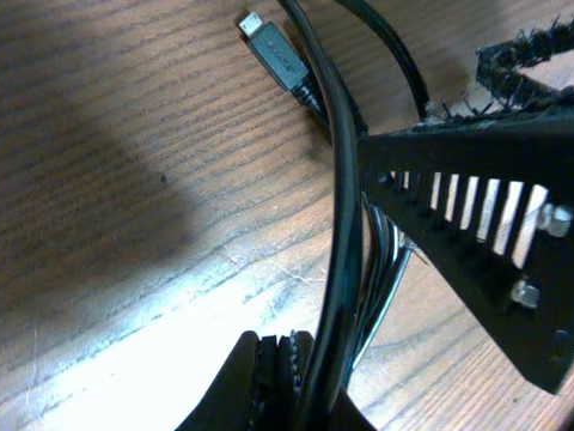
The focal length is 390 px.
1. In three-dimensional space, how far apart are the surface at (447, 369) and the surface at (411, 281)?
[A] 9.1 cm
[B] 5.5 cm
[B]
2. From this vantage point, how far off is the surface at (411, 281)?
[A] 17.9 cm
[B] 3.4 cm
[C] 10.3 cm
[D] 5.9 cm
[A]
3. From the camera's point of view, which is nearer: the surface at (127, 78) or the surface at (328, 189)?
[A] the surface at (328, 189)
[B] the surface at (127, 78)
[B]
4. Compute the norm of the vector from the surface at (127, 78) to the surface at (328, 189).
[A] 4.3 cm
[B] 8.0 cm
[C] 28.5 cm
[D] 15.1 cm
[B]
